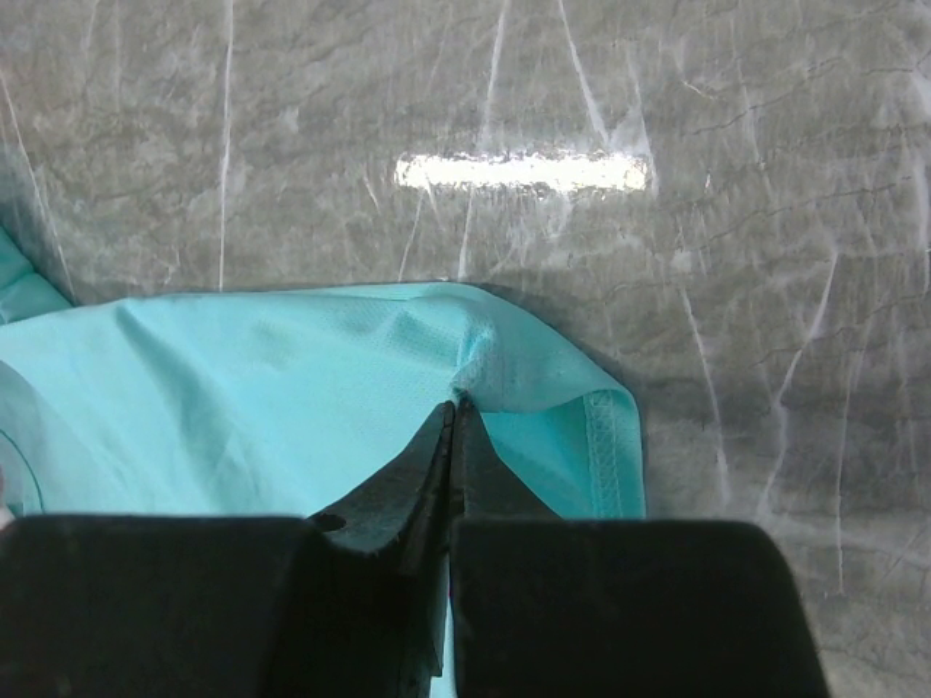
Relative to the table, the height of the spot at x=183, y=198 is 0 mm.
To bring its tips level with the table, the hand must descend 32 mm.
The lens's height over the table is 144 mm.
